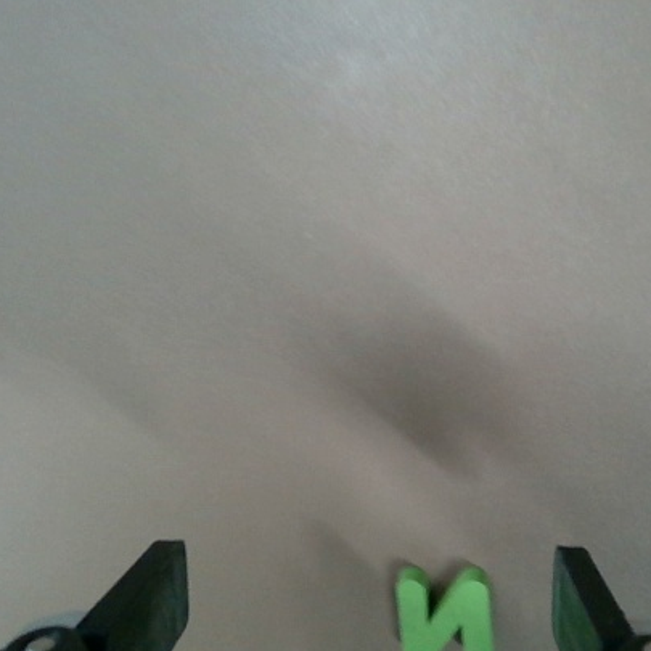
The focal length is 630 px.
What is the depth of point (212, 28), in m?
0.188
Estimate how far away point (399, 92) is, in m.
0.183
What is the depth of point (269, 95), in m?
0.189
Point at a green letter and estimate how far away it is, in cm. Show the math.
Location: (463, 610)
Opposite edges: (399, 618), (491, 618)
Size in pixels = 491 - 399 = 92 px
Actual size ~ 3.0 cm
Distance = focal length * actual size / size in pixels = 630 * 3.0 / 92 = 20.5 cm
